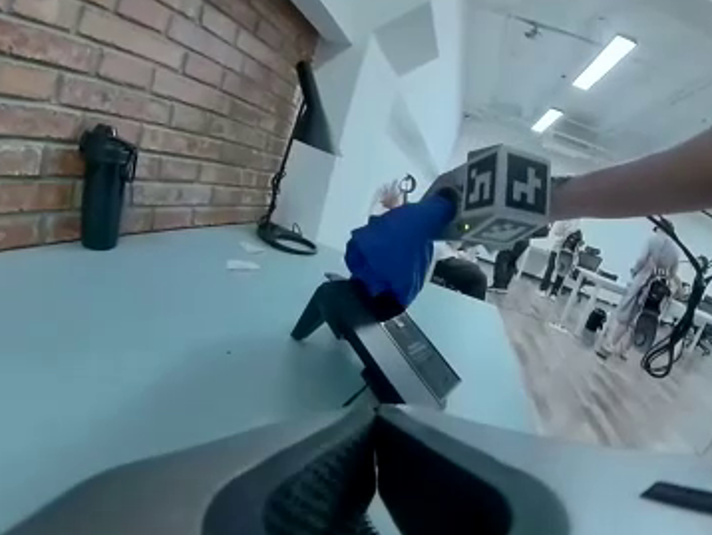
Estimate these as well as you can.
width (the blue cloth at (x=390, y=251)) ... 0.099 meters
